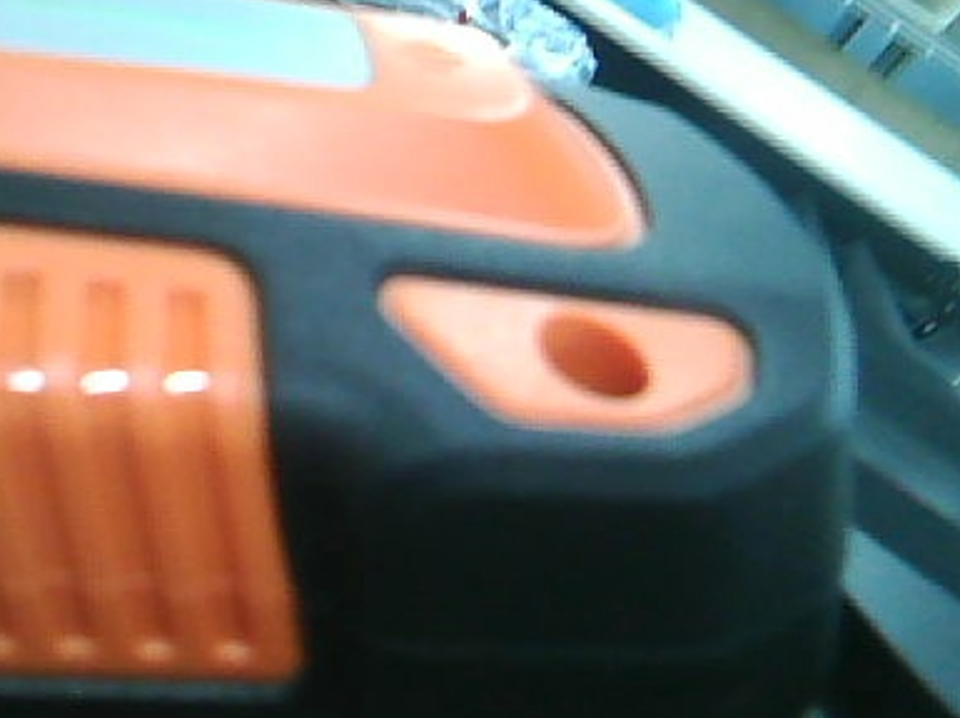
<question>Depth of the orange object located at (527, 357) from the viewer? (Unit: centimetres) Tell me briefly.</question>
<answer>Close to 6.3 cm.</answer>
